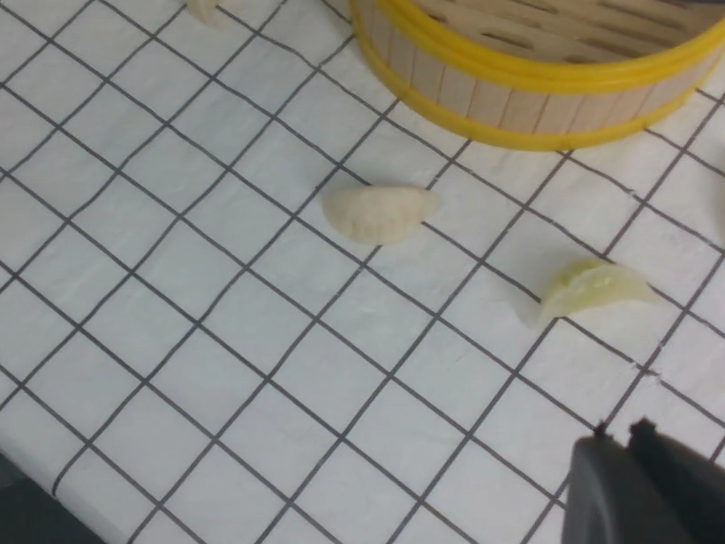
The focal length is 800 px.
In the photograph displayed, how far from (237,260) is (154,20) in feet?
0.564

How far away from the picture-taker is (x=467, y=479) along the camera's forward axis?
1.262ft

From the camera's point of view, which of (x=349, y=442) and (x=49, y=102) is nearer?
(x=349, y=442)

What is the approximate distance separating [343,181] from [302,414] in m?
0.134

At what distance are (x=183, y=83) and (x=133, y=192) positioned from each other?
0.076 m

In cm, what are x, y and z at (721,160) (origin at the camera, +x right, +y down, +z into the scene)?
(19.4, -6.0, 45.5)

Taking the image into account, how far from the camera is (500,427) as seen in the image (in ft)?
1.293

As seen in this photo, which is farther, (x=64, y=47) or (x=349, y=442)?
(x=64, y=47)

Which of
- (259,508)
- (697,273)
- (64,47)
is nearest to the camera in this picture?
(259,508)

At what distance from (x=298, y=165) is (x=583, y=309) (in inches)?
6.77

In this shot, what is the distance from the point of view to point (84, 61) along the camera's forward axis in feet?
1.581

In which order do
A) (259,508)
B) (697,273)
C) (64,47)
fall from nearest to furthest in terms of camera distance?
(259,508), (697,273), (64,47)

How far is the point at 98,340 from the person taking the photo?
41.2 centimetres

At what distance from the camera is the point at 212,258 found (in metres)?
0.430

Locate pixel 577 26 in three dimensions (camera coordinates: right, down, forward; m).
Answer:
(0.117, -0.134, 0.455)

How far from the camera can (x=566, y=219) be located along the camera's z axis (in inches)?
17.30

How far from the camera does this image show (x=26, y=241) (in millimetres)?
435

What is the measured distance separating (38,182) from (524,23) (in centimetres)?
28.7

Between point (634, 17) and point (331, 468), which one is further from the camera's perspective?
point (634, 17)

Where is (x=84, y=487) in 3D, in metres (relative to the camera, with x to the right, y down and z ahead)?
(-0.137, 0.106, 0.384)

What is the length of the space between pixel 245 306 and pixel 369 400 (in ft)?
0.271

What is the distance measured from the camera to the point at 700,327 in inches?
16.39

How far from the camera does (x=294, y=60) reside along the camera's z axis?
18.88 inches
